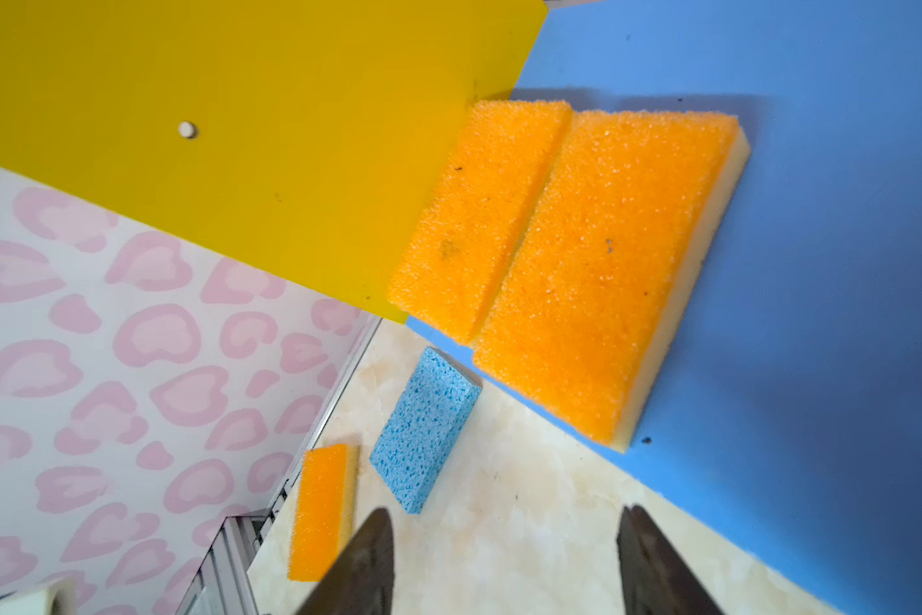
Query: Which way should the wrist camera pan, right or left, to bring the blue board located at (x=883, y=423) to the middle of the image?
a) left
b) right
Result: b)
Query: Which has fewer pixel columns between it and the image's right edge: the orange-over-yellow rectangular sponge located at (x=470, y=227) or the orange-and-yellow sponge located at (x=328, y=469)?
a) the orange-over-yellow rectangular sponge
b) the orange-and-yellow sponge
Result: a)
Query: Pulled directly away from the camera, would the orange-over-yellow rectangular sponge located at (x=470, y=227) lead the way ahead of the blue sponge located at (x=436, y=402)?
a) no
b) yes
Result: a)
